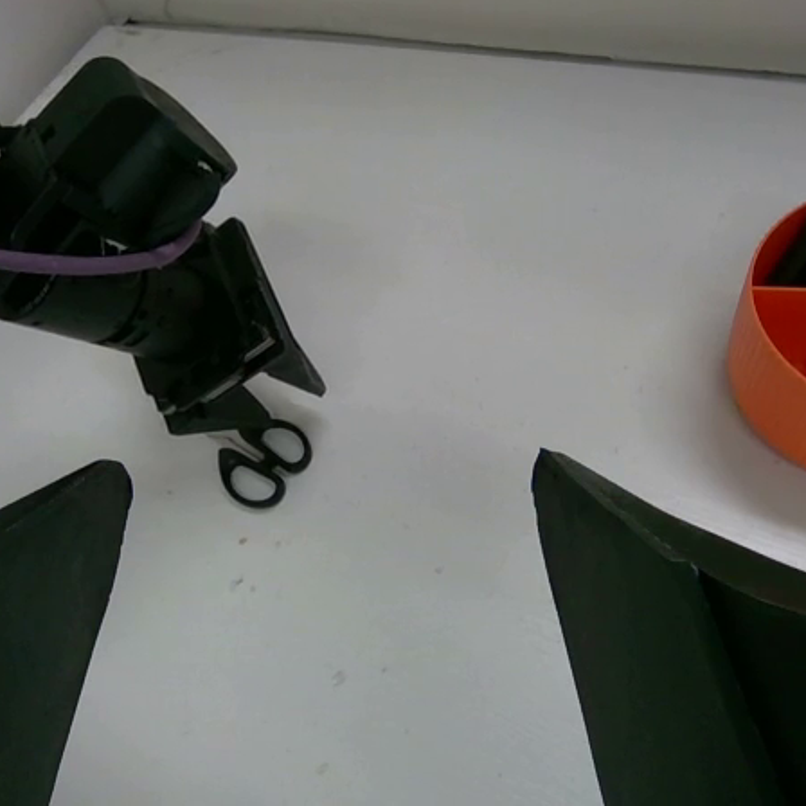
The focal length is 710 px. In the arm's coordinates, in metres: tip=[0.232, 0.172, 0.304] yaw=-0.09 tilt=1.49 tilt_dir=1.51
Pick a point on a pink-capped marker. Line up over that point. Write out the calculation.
Pink-capped marker: at (801, 267)
Spot straight below the gripper: (484, 716)
Offset right in the picture ≈ 0.197 m
Offset up in the picture ≈ 0.189 m
Picture right, in the arm's axes = (cos(yaw), sin(yaw)) = (cos(-0.09), sin(-0.09)) = (0.996, -0.090)
Picture up, in the arm's axes = (-sin(yaw), cos(yaw)) = (0.090, 0.996)
Move = offset right * picture right + offset up * picture up = 0.197 * (0.996, -0.090) + 0.189 * (0.090, 0.996) = (0.213, 0.171) m
Target = tip + move = (0.232, 0.172) + (0.213, 0.171) = (0.445, 0.343) m
Length of the move = sqrt(0.213^2 + 0.171^2) = 0.273 m
Lined up before the move (within 0.02 m)? 0.273 >= 0.02, so no
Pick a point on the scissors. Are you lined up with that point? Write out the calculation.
Scissors: at (249, 454)
Spot straight below the gripper: (484, 716)
Offset right in the picture ≈ -0.142 m
Offset up in the picture ≈ 0.172 m
Picture right, in the arm's axes = (cos(yaw), sin(yaw)) = (cos(-0.09), sin(-0.09)) = (0.996, -0.090)
Picture up, in the arm's axes = (-sin(yaw), cos(yaw)) = (0.090, 0.996)
Move = offset right * picture right + offset up * picture up = -0.142 * (0.996, -0.090) + 0.172 * (0.090, 0.996) = (-0.126, 0.184) m
Target = tip + move = (0.232, 0.172) + (-0.126, 0.184) = (0.106, 0.356) m
Length of the move = sqrt((-0.126)^2 + 0.184^2) = 0.223 m
Lined up (within 0.02 m)? 0.223 >= 0.02, so no
